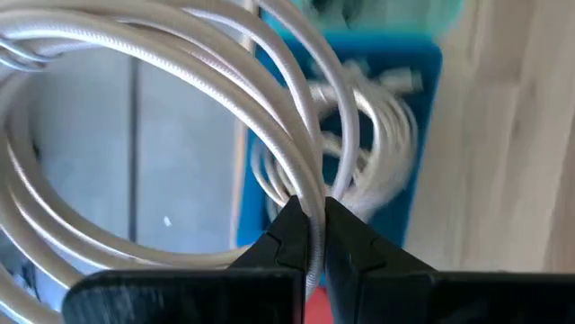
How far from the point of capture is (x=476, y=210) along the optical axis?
304 mm

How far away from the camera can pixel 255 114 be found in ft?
0.26

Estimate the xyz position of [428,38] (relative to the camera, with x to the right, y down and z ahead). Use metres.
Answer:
(0.126, -0.115, 0.262)

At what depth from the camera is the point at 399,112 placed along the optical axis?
280 mm

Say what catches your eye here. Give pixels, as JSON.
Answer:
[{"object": "white cable coil", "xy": [171, 99]}]

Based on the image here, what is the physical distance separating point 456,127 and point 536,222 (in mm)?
119

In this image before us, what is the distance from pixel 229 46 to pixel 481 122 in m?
0.30

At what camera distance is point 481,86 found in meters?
0.29

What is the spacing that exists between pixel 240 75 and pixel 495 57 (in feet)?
1.02

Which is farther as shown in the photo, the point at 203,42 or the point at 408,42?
the point at 408,42

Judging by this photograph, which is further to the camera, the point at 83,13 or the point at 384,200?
the point at 384,200

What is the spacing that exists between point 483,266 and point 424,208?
83mm

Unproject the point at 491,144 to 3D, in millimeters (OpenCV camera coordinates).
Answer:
(207, -20, 294)

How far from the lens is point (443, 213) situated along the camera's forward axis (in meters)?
0.32

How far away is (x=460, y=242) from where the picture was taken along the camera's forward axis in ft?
1.03

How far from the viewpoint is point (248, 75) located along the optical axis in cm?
8.3

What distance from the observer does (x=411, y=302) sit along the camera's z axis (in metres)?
0.04

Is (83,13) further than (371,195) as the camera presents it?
No
